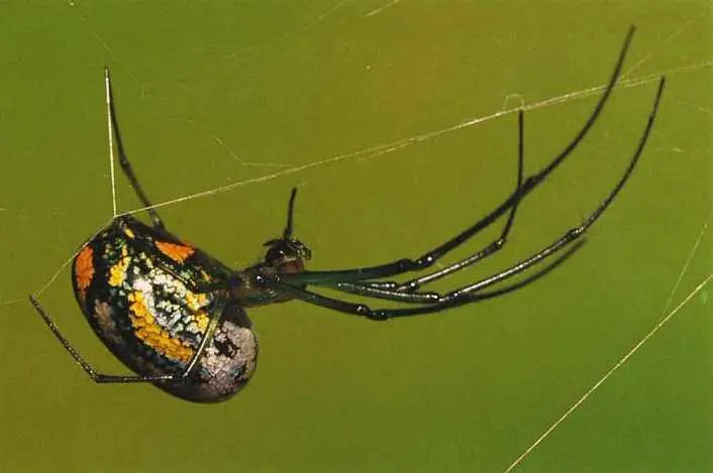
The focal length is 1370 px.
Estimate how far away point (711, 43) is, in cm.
6.1
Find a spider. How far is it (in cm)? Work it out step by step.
Location: (211, 294)
Edges: (55, 330), (630, 173)
Span in pixels = sqrt((630 - 55)^2 + (330 - 173)^2) = 596 px
True span ≈ 2.1 cm
Depth = focal length * true span / span in pixels = 1370 * 2.1 / 596 = 4.8 cm
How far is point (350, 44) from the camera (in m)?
0.063
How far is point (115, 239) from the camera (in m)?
0.047
